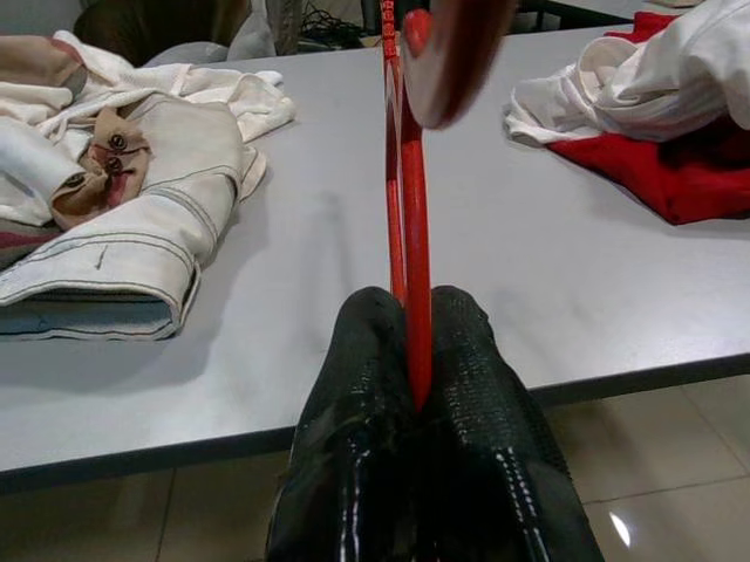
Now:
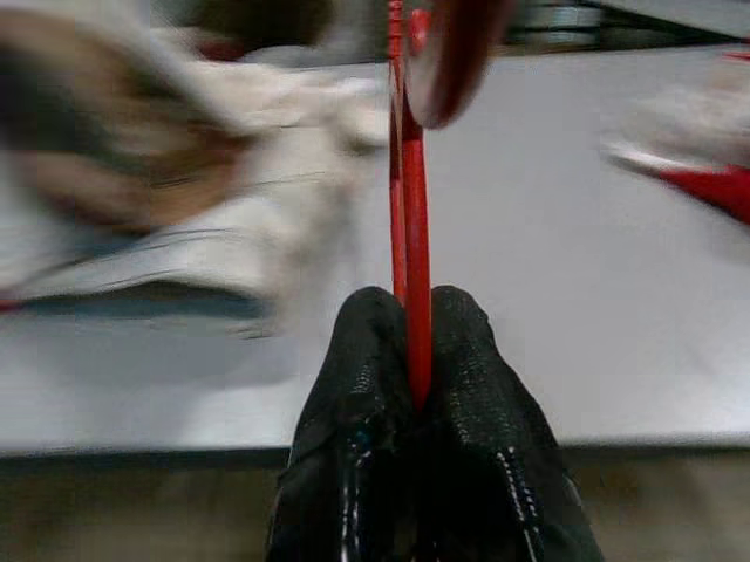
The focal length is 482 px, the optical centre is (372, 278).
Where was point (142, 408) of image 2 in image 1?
[48, 421]
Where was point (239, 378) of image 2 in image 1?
[152, 379]
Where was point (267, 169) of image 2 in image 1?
[170, 165]
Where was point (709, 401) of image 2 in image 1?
[591, 347]
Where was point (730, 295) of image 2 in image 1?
[610, 252]
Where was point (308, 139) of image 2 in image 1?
[214, 131]
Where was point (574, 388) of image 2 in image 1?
hidden
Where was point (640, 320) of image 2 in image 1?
[533, 282]
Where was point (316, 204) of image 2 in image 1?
[223, 198]
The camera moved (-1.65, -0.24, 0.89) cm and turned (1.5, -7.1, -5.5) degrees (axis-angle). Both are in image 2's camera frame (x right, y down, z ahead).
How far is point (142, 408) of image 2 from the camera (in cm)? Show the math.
Match in image 1: (48, 421)
Lens distortion: small
With the camera's turn undone = (48, 421) rotated by (-1.5, 7.1, 5.5) degrees = (115, 397)
Shift in x = 115 − 142 = -27 px
Pixels from centre = 115 − 372 = -257 px
Depth = (focal length × move right − pixels from centre × move ahead) ÷ shift = (482 × (-1.65) − (-257) × 0.89) ÷ (-27) = (-795.3 − (-228.73)) ÷ (-27) = -566.57 ÷ (-27) = 21.0 cm
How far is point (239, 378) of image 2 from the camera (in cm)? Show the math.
Match in image 1: (152, 379)
Lens distortion: small
With the camera's turn undone = (152, 379) rotated by (-1.5, 7.1, 5.5) degrees = (211, 369)
Shift in x = 211 − 239 = -28 px
Pixels from centre = 211 − 372 = -161 px
Depth = (focal length × move right − pixels from centre × move ahead) ÷ shift = (482 × (-1.65) − (-161) × 0.89) ÷ (-28) = (-795.3 − (-143.29)) ÷ (-28) = -652.01 ÷ (-28) = 23.3 cm
